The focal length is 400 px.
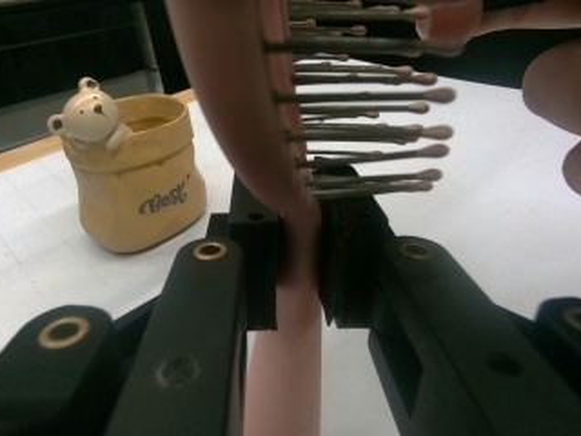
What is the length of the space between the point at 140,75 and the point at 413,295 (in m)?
1.856

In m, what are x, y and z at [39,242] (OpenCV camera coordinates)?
(-0.174, 0.017, 0.263)

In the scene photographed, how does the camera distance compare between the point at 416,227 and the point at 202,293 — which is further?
the point at 416,227

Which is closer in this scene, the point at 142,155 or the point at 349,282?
the point at 349,282

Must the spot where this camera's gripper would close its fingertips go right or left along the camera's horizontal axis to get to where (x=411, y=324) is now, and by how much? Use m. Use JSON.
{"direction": "right", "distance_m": 0.020}

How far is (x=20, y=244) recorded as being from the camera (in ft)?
0.860

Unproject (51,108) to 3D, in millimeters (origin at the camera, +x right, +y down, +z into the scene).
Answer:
(-929, -427, 1479)

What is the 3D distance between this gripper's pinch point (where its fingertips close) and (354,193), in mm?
24

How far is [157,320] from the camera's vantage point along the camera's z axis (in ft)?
0.197

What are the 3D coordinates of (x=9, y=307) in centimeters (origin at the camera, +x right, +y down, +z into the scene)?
(-16.0, 5.1, 21.5)

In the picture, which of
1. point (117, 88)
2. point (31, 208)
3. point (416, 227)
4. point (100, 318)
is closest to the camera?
point (100, 318)

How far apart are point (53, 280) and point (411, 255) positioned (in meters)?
0.230

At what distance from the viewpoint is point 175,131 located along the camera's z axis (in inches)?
9.03

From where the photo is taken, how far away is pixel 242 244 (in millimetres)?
85

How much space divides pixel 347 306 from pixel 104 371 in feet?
0.164

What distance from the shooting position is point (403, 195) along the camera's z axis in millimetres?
294

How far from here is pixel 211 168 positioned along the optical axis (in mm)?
339

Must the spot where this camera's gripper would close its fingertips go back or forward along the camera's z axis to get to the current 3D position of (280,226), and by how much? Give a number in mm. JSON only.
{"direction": "back", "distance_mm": 19}

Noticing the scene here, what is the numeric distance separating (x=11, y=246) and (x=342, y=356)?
0.763 feet

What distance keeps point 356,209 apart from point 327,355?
0.119 meters

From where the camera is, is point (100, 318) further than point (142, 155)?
No

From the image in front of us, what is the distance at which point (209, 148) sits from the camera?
1.221ft

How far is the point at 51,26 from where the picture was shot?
138.0 cm

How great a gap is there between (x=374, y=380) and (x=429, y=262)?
12.1cm

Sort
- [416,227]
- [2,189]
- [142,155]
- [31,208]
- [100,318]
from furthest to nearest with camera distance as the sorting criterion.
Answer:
[2,189] → [31,208] → [416,227] → [142,155] → [100,318]

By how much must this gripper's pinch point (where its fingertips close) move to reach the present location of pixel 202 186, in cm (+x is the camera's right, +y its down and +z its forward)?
(-6.0, -1.7, 16.3)

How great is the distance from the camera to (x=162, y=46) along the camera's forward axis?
1.563 meters
